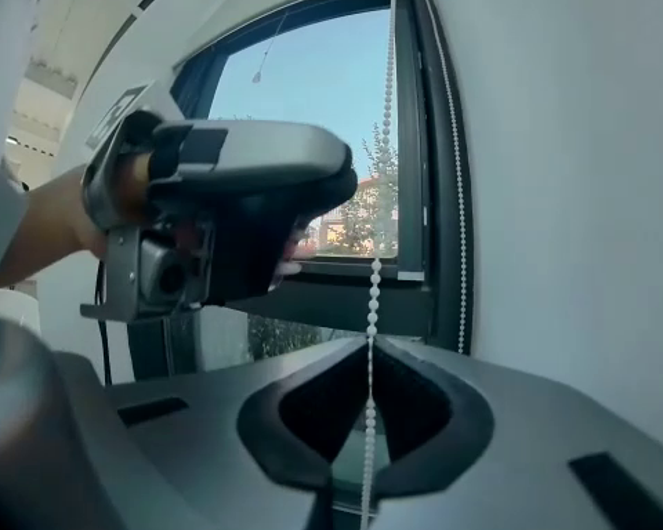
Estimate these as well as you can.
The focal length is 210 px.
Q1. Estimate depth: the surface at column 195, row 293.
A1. 13.2 centimeters.

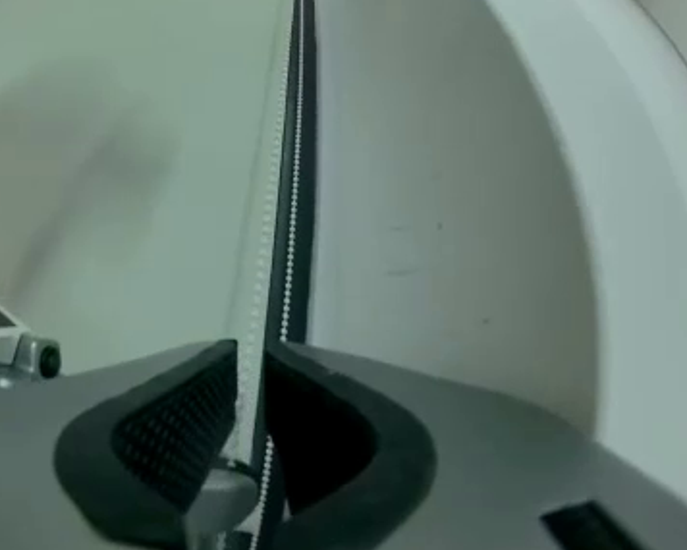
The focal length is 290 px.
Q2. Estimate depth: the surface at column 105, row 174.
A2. 19.2 centimeters.

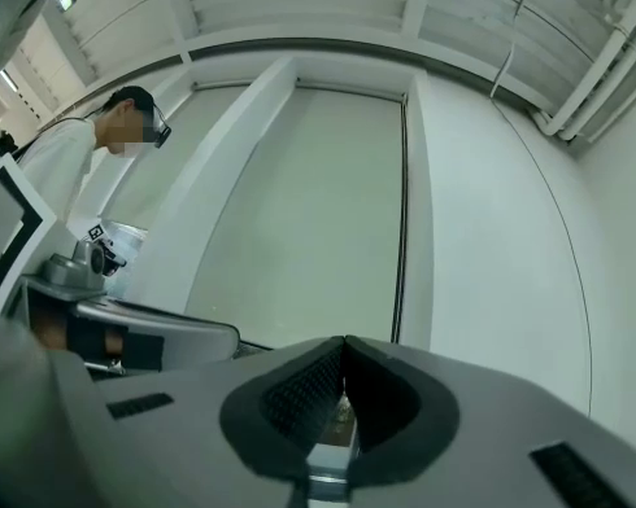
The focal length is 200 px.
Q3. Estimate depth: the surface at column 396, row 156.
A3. 82.5 centimeters.

